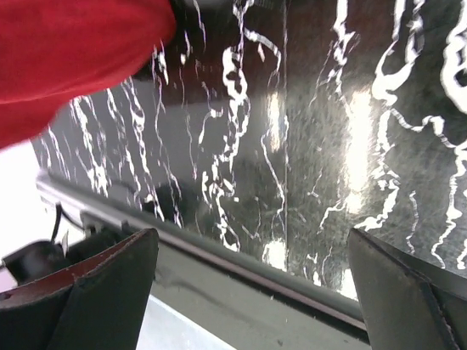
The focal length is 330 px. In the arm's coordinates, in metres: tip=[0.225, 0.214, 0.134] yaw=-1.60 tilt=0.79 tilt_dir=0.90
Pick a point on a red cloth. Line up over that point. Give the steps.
Red cloth: pixel (59, 43)
Going straight down, the gripper lands at: (363, 163)
Offset right in the picture ≈ -0.161 m
Offset up in the picture ≈ 0.080 m
Picture right, in the arm's axes = (cos(yaw), sin(yaw)) = (cos(-1.60), sin(-1.60)) = (-0.029, -1.000)
Picture up, in the arm's axes = (-sin(yaw), cos(yaw)) = (1.000, -0.029)
Move = offset right × picture right + offset up × picture up = -0.161 × (-0.029, -1.000) + 0.080 × (1.000, -0.029) = (0.085, 0.159) m
New position = tip + move = (0.225, 0.214) + (0.085, 0.159) = (0.310, 0.373) m
Length of the move = √(0.085² + 0.159²) = 0.180 m
Lined up already (within 0.02 m)? 0.180 ≥ 0.02, so no
